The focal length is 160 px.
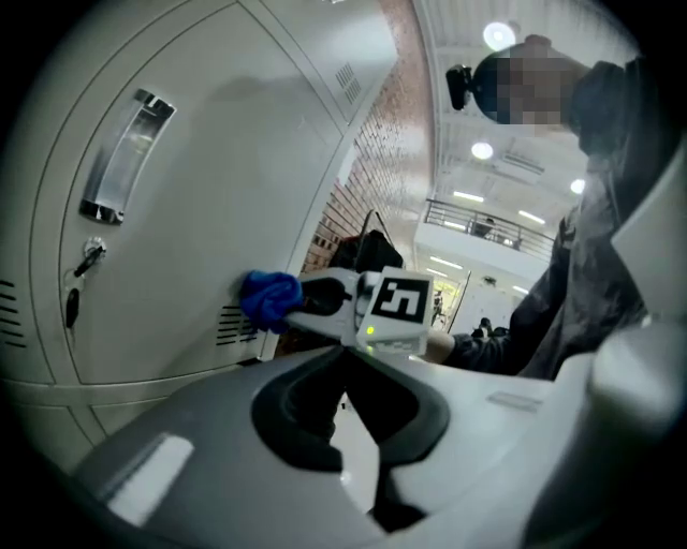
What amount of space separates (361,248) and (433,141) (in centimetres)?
375.4

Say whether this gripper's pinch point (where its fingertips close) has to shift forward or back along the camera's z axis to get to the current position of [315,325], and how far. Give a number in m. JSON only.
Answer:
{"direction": "forward", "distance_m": 0.083}

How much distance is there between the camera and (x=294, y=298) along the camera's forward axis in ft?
0.656

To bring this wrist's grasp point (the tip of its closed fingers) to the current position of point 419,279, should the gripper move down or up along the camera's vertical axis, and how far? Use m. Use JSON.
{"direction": "up", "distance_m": 0.045}

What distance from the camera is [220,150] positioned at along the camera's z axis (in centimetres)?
11.1

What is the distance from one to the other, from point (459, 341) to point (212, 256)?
37.4 centimetres

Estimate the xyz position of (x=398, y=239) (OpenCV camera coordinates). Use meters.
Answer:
(0.832, -0.491, 2.360)

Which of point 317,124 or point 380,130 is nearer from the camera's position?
point 317,124

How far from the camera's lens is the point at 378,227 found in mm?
1122

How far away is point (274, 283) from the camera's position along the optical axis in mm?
197

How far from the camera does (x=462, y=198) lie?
3.655 m

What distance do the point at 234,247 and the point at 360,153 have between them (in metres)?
1.067

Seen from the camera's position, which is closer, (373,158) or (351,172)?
(351,172)

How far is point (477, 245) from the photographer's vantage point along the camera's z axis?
9.529 ft

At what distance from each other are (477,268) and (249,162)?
423.8 centimetres

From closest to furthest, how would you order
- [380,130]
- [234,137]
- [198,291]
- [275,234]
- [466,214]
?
[234,137]
[198,291]
[275,234]
[380,130]
[466,214]

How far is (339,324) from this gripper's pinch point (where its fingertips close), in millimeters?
84

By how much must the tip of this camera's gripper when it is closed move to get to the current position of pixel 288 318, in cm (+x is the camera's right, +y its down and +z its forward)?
(-8.0, 0.7, 8.9)

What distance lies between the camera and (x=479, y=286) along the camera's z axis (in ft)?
8.021

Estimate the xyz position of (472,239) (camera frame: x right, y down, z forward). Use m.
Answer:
(2.809, -0.707, 2.961)

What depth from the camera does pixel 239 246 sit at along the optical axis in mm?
168

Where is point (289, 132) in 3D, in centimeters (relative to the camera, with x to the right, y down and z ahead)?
(-6.8, -17.5, 16.1)

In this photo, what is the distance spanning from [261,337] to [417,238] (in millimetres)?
3736

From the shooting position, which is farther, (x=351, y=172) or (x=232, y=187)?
(x=351, y=172)

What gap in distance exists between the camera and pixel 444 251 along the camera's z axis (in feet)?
10.352

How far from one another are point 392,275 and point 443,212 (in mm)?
4325

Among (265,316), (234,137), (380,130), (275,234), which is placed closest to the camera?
(234,137)
